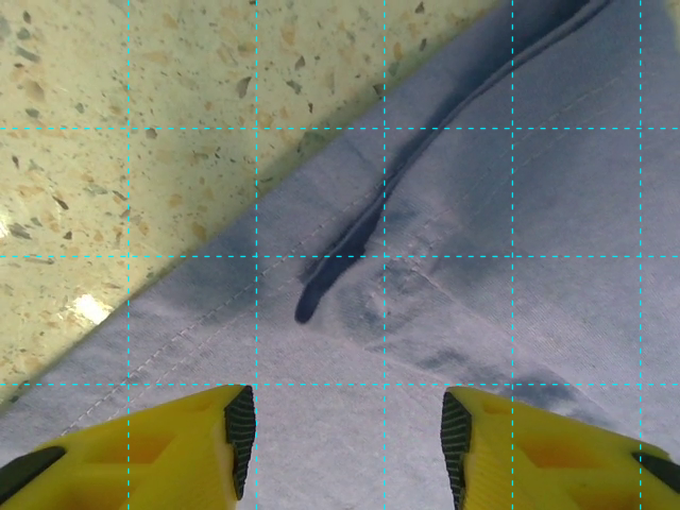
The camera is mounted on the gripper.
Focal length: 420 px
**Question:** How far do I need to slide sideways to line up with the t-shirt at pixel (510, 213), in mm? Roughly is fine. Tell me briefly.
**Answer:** Around 43 mm right.

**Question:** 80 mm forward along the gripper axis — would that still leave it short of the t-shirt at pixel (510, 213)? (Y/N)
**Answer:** N.

